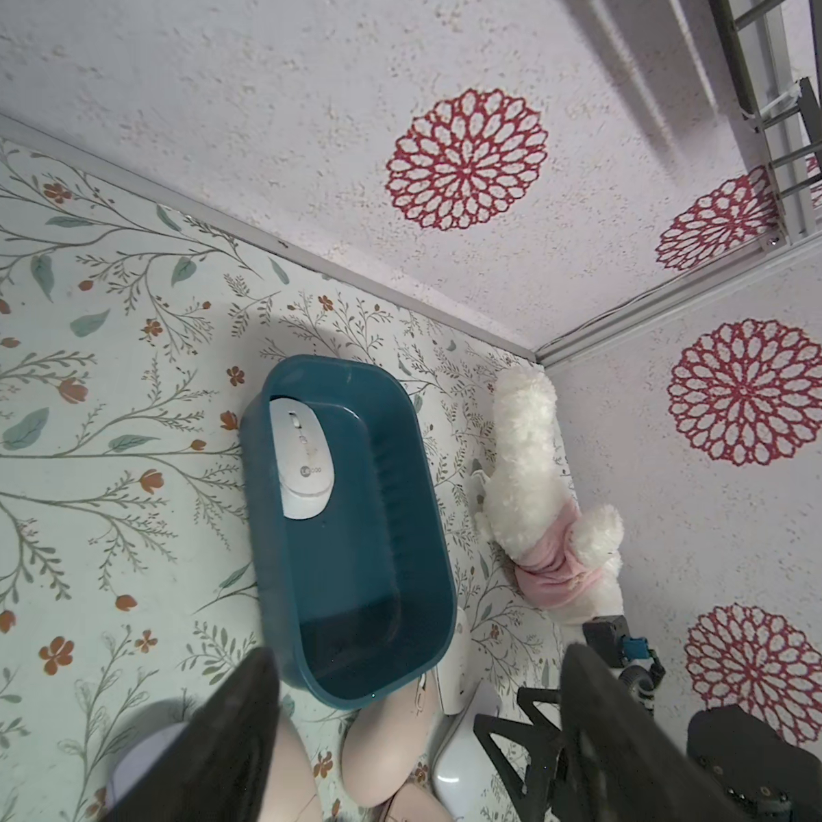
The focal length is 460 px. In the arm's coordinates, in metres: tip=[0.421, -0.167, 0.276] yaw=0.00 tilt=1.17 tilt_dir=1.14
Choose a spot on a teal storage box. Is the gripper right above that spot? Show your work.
Teal storage box: pixel (370, 542)
Spot straight below the gripper: (96, 681)
Offset right in the image ≈ 0.185 m
Offset up in the image ≈ 0.107 m
Image right, in the arm's axes = (cos(yaw), sin(yaw)) = (cos(0.00), sin(0.00)) = (1.000, 0.000)
Image up, in the arm's axes = (-sin(yaw), cos(yaw)) = (0.000, 1.000)
Move = offset right × image right + offset up × image up = 0.185 × (1.000, 0.000) + 0.107 × (0.000, 1.000) = (0.185, 0.107) m
Target = tip + move = (0.421, -0.167) + (0.185, 0.107) = (0.606, -0.060) m
Length of the move = √(0.185² + 0.107²) = 0.214 m
Lined up (within 0.02 m)? 0.214 ≥ 0.02, so no
